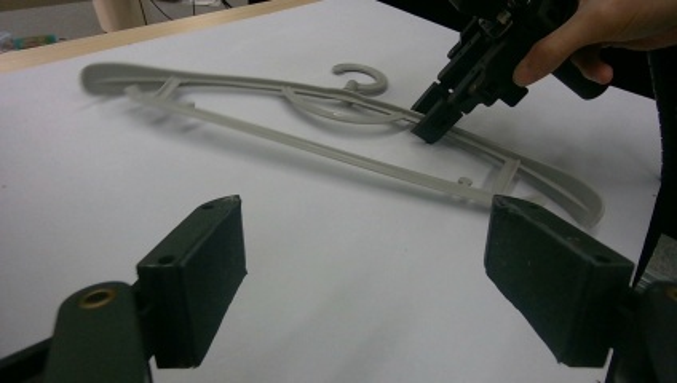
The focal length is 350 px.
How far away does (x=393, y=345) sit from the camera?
7.22 inches

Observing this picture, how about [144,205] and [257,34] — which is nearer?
[144,205]

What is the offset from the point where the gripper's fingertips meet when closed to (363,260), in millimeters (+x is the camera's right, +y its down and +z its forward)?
(6, 36, 106)

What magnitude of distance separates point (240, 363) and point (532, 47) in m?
0.269

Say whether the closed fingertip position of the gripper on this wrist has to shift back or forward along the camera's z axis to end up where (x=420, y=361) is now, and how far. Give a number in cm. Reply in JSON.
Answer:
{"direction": "forward", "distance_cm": 6.5}

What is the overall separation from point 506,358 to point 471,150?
0.185 meters

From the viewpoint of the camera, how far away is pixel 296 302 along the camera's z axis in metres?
0.194

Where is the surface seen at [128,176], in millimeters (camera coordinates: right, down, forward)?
(-150, -11, 245)

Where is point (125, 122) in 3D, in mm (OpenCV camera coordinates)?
(-179, -59, 289)

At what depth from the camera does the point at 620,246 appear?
0.836 ft

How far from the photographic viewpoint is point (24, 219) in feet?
0.692

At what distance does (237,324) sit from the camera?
7.12 inches

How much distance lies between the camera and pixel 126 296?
6.3 centimetres

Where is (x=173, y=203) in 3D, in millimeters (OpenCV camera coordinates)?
(-112, 8, 233)

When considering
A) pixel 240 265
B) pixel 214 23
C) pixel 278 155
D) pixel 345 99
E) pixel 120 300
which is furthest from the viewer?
pixel 214 23

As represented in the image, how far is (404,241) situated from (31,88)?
351 millimetres

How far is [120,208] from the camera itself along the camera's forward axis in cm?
22.5

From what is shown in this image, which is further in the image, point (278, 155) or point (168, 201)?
point (278, 155)

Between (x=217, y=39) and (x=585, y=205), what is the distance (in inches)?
16.75

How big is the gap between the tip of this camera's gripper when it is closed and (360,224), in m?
0.128

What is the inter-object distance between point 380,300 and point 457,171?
0.476 ft

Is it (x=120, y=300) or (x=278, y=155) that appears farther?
(x=278, y=155)

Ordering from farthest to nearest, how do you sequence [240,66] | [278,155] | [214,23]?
[214,23] > [240,66] > [278,155]

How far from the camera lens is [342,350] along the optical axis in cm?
17.8

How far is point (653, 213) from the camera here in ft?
0.934

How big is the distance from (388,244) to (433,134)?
0.125 metres

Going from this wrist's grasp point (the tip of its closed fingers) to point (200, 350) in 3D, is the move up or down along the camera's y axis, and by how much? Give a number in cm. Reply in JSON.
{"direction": "down", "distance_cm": 2.6}
